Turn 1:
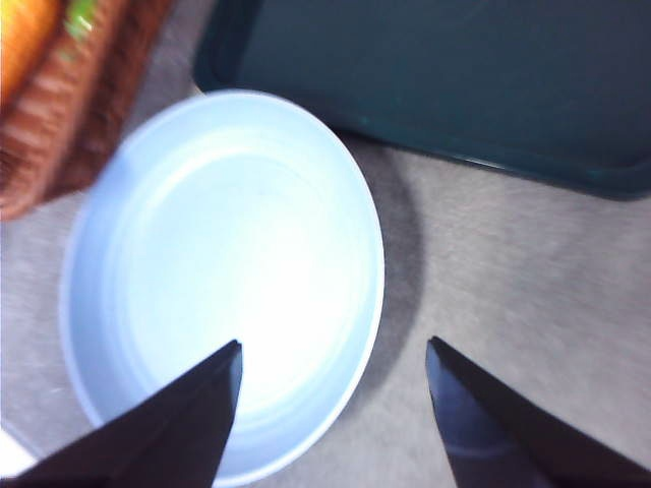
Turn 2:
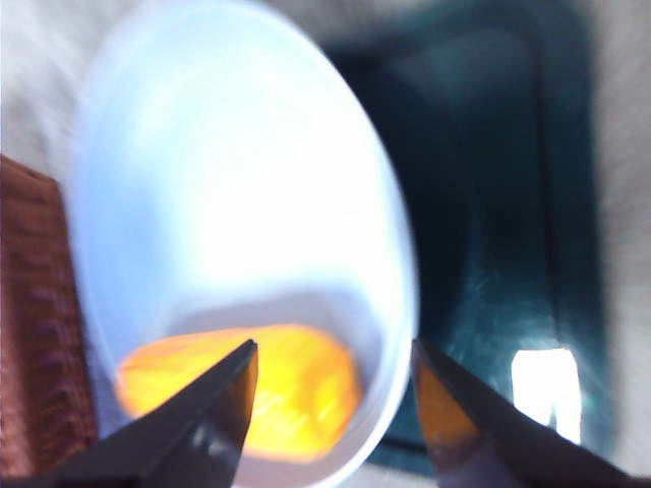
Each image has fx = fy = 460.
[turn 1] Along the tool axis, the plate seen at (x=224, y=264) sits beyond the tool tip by 136 mm.
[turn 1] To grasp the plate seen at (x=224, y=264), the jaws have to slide left.
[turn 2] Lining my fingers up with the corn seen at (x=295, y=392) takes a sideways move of 14 mm to the left.
